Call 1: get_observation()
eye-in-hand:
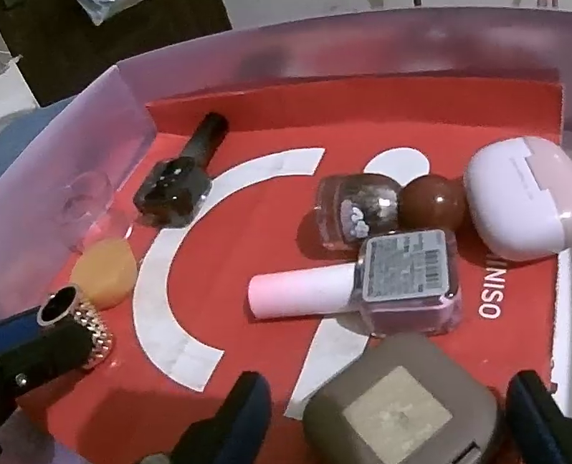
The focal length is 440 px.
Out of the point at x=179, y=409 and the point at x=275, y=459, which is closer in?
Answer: the point at x=275, y=459
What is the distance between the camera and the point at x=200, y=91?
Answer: 26.7 cm
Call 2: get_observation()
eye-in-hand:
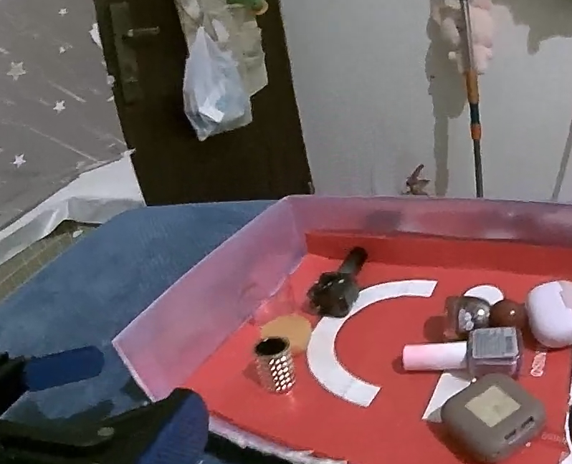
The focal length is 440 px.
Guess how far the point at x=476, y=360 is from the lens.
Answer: 23.6 cm
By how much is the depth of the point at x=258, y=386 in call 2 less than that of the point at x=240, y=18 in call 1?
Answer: 117.0 cm
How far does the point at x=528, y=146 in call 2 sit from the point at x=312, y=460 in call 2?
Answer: 139.5 cm
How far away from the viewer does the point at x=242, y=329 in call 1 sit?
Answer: 17.3 cm
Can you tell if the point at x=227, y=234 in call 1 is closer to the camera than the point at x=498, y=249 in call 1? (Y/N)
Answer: N
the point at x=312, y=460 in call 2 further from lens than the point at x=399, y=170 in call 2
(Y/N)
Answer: N
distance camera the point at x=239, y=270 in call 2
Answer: 36.8 cm
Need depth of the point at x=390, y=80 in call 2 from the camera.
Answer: 143.7 cm
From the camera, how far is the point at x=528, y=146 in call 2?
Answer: 127.2 cm
